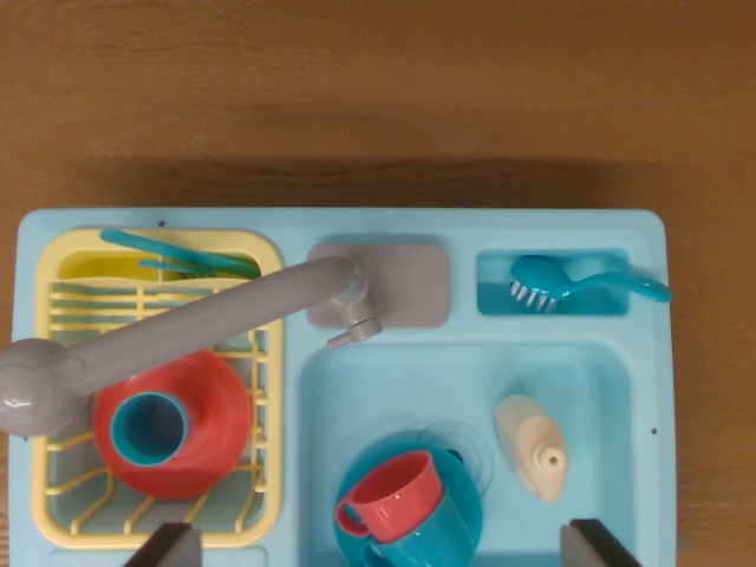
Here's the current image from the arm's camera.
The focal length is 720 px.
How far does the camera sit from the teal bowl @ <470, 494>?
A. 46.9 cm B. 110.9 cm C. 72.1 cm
A. 46.9 cm
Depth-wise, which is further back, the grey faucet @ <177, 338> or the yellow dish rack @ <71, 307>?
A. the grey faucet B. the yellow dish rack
B. the yellow dish rack
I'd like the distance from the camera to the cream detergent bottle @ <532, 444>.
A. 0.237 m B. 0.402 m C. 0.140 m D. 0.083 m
B. 0.402 m
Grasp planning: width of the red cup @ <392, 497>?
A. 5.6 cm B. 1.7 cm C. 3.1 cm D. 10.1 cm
A. 5.6 cm
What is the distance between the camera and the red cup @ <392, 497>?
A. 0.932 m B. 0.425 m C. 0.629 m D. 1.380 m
B. 0.425 m
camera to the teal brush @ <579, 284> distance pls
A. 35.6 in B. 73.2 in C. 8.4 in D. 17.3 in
D. 17.3 in
